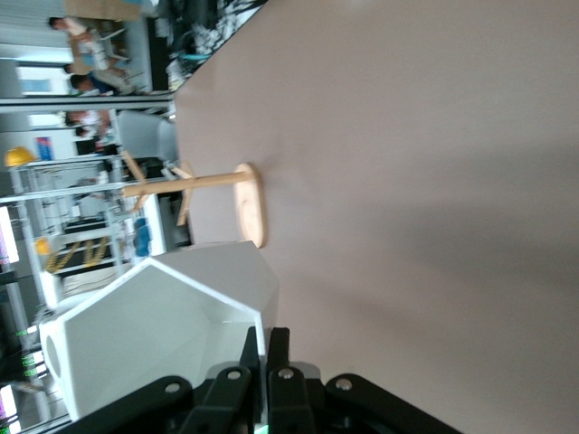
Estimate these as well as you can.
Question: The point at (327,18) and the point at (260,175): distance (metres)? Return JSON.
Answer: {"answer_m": 0.397}

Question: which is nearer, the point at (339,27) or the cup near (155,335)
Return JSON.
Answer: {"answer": "cup near (155,335)"}

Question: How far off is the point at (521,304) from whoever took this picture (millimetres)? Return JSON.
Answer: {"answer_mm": 344}

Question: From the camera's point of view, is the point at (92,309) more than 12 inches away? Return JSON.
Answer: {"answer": false}

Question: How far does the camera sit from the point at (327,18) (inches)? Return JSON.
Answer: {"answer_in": 20.3}

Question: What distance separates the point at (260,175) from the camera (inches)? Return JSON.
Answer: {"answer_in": 32.9}

